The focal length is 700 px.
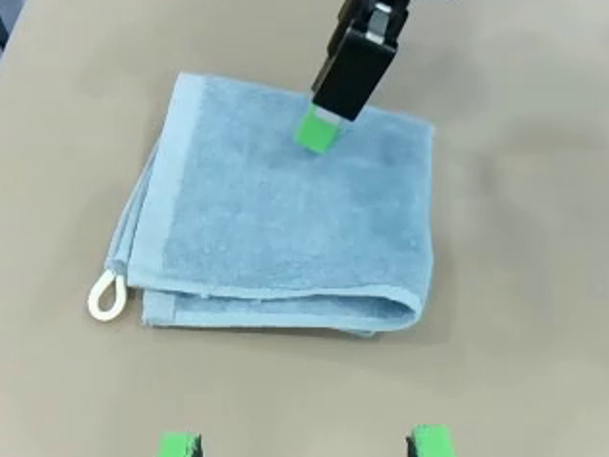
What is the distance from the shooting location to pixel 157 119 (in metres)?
0.49

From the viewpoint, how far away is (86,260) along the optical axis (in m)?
0.42

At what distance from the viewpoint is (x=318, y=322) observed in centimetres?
40.6

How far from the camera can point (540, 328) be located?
427mm

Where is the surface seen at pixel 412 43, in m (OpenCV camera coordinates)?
(0.090, -0.156, 0.572)

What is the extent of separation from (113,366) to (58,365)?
0.03m

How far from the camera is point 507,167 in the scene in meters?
0.50

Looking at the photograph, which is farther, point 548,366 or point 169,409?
point 548,366

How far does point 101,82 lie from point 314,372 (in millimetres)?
275

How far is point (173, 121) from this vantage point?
47.3cm

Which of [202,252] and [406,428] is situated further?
[202,252]

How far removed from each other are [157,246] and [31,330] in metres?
0.09

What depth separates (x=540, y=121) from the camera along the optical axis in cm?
53.7

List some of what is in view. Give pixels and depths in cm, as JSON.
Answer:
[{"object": "folded grey-blue towel", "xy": [289, 212], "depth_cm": 45.1}]

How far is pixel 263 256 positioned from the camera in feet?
1.42

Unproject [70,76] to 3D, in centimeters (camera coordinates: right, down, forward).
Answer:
(-17.8, -11.8, 51.0)

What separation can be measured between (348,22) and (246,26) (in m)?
0.21
